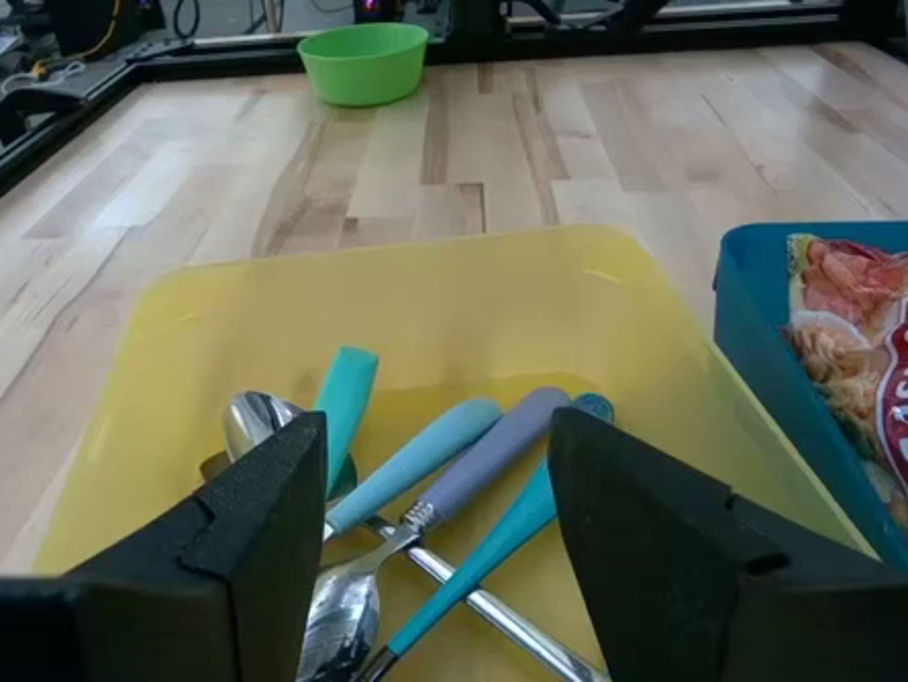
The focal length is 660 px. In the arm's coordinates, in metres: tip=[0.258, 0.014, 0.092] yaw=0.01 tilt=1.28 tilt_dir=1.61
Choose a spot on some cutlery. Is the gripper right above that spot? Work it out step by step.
Cutlery: at (451, 489)
Spot straight below the gripper: below the picture
Gap right in the picture ≈ 0.005 m
Gap up in the picture ≈ 0.070 m
Picture right, in the arm's axes = (cos(yaw), sin(yaw)) = (cos(0.01), sin(0.01)) = (1.000, 0.010)
Picture up, in the arm's axes = (-sin(yaw), cos(yaw)) = (-0.010, 1.000)
Move = gap right × picture right + gap up × picture up = 0.005 × (1.000, 0.010) + 0.070 × (-0.010, 1.000) = (0.004, 0.070) m
Target = tip + move = (0.258, 0.014) + (0.004, 0.070) = (0.262, 0.084) m
Distance to move = √(0.004² + 0.070²) = 0.070 m
Lined up (within 0.02 m)? 0.070 ≥ 0.02, so no
